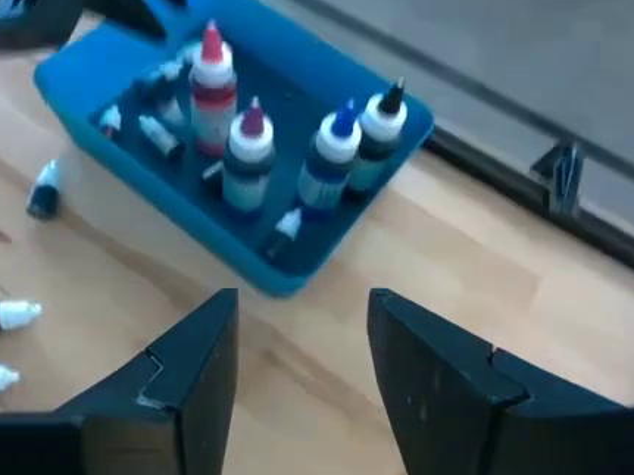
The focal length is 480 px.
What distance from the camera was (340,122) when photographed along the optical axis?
0.302m

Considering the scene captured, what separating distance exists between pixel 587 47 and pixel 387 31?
2.304 feet

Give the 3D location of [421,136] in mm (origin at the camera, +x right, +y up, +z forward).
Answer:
(78, 77, 372)

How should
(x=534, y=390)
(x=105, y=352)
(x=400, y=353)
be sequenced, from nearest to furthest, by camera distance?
(x=534, y=390) → (x=400, y=353) → (x=105, y=352)

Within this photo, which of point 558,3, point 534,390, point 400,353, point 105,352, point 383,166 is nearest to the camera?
point 534,390

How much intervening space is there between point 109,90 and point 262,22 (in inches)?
5.70

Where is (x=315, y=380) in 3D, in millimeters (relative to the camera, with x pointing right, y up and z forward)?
(-2, -99, 335)

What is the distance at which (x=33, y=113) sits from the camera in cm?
38.8

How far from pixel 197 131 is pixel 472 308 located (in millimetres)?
255

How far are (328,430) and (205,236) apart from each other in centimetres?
15.7

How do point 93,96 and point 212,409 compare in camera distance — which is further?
point 93,96

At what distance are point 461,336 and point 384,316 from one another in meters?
0.017

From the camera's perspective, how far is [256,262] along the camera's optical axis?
301 millimetres

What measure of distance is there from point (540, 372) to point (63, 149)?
40.1cm

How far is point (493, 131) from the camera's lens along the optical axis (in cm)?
146.2

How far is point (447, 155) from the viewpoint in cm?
44.1

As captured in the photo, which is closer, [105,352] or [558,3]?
[105,352]

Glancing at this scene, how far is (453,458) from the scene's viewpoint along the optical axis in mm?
72

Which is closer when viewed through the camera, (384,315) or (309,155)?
(384,315)

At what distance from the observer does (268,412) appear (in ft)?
1.047

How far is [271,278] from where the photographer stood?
309 mm

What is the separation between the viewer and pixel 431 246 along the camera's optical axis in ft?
1.320

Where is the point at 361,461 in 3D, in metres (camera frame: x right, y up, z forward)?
(0.028, -0.146, 0.317)
